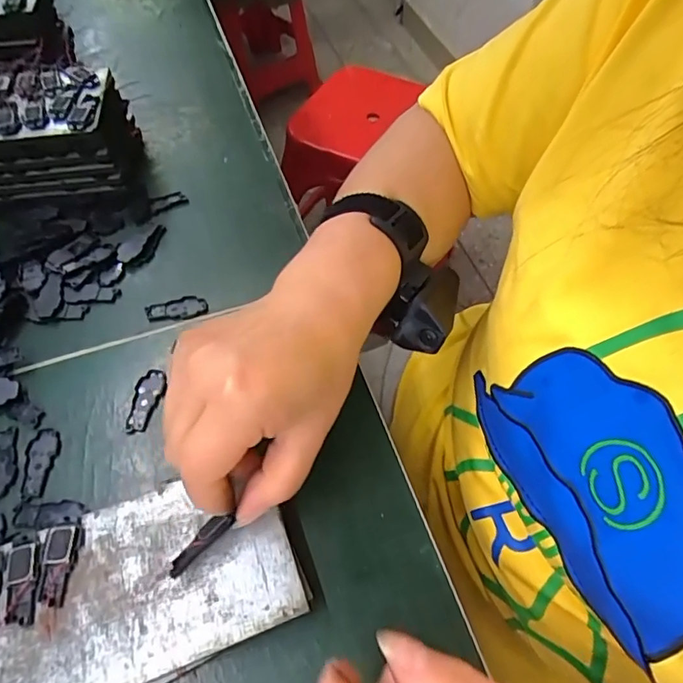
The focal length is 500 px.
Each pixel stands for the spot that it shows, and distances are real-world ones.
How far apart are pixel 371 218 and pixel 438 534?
0.224 m

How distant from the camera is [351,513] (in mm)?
262

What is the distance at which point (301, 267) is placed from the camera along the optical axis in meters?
0.259

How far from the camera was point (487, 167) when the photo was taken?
307 mm

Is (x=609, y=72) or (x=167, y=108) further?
(x=167, y=108)

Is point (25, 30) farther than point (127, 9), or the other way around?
point (127, 9)

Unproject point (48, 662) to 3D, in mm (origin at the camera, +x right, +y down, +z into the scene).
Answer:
(-125, 137, 220)

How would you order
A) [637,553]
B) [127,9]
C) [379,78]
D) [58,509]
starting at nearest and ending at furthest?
1. [637,553]
2. [58,509]
3. [127,9]
4. [379,78]

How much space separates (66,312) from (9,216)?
4.58 inches

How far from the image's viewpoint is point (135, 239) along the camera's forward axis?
36.5 centimetres

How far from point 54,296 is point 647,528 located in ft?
1.182

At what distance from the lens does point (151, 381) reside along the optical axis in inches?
12.06

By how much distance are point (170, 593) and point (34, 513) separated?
0.094m

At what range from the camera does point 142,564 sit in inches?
9.39

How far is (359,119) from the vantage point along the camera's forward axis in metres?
0.957

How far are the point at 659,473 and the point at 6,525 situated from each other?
1.033 ft

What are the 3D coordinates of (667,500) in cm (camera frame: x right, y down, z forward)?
(13.4, 6.5, 20.2)

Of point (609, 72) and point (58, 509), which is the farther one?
point (58, 509)

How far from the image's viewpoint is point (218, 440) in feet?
0.655

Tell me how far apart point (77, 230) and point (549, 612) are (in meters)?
0.393

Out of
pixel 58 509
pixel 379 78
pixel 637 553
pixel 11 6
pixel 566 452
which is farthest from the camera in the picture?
pixel 379 78

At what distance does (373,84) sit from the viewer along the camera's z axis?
0.955m

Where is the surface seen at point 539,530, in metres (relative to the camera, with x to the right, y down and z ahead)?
(0.103, 0.098, 0.258)
